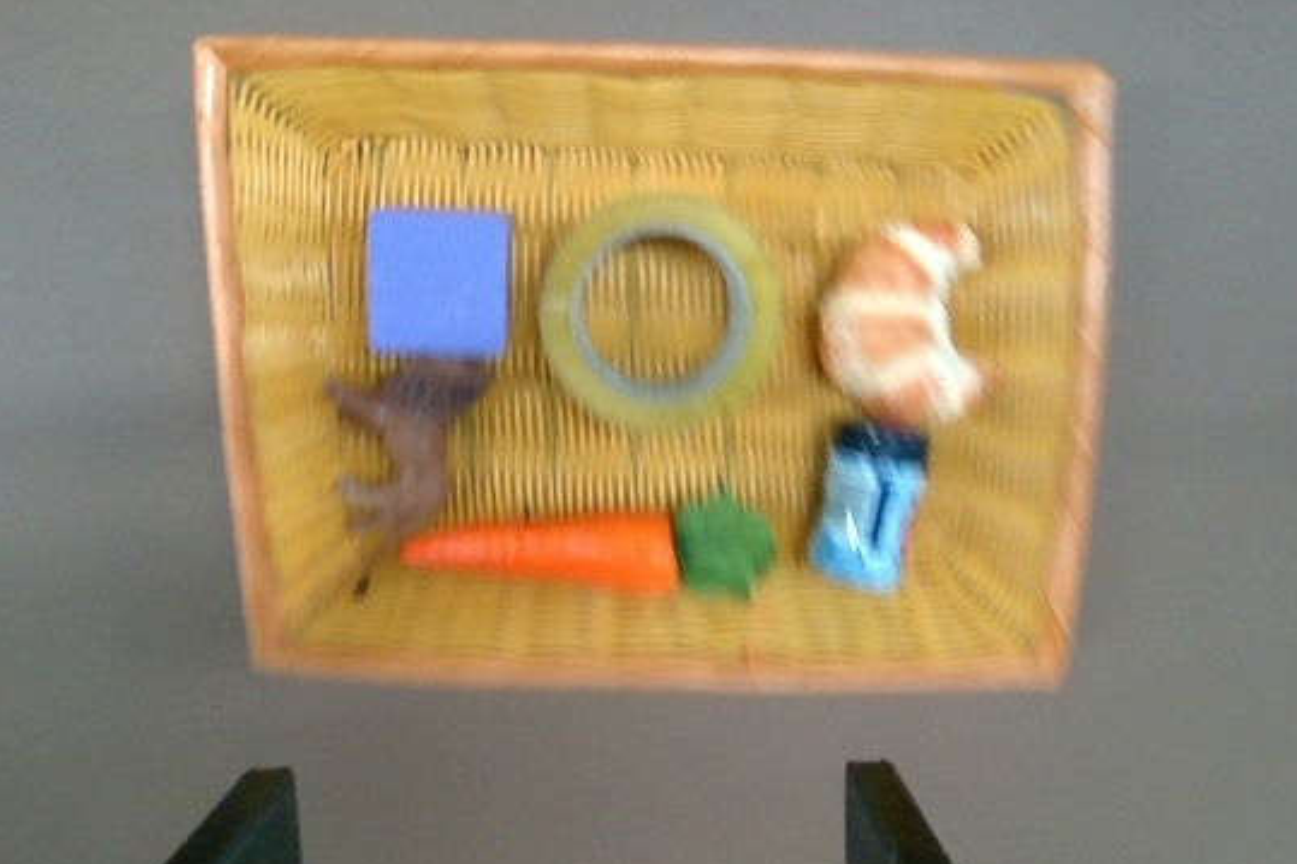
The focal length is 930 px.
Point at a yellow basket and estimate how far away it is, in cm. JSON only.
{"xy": [819, 145], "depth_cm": 44.5}
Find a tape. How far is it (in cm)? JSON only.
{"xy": [626, 400], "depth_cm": 46.7}
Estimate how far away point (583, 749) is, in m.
0.519
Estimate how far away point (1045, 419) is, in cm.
44.9
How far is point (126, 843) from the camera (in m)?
0.522
